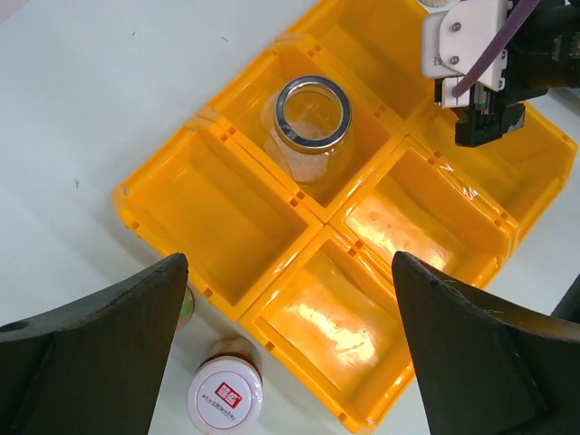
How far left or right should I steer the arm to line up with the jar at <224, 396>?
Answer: left: 5.3 centimetres
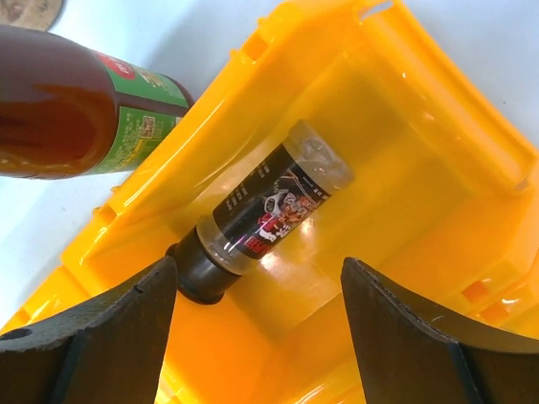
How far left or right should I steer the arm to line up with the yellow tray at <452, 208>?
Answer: right: 9.8 centimetres
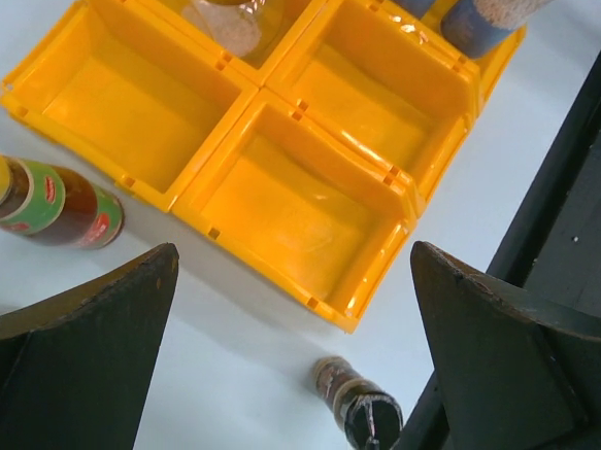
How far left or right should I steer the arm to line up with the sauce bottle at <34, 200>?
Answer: left: 13.3 centimetres
